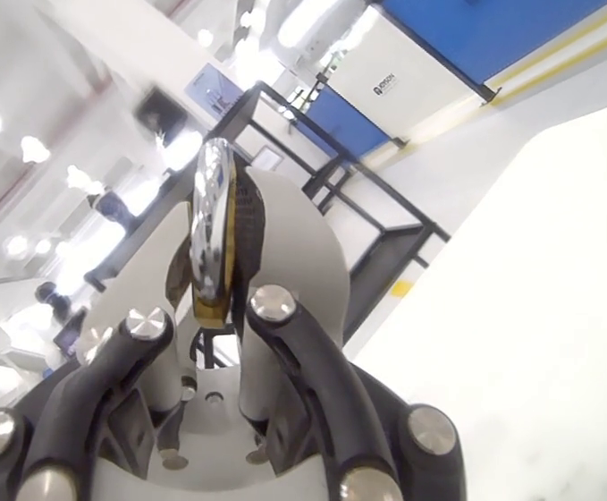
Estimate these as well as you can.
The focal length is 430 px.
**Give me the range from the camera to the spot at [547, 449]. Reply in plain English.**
Looking through the camera, the spot at [547, 449] is about 31cm away.

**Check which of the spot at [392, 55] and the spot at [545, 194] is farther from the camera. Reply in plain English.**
In this photo, of the spot at [392, 55] and the spot at [545, 194], the more distant one is the spot at [392, 55].

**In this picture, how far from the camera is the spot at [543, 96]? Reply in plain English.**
The distance from the camera to the spot at [543, 96] is 240cm.

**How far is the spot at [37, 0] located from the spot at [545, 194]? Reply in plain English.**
Taking depth into account, the spot at [37, 0] and the spot at [545, 194] are 416cm apart.

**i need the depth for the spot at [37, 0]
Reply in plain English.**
Seen from the camera, the spot at [37, 0] lies at a depth of 313cm.

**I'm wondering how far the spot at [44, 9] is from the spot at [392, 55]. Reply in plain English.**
Measured in 3D, the distance from the spot at [392, 55] to the spot at [44, 9] is 296cm.

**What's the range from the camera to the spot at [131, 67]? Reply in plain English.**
Along the camera's viewing axis, the spot at [131, 67] is 341cm out.

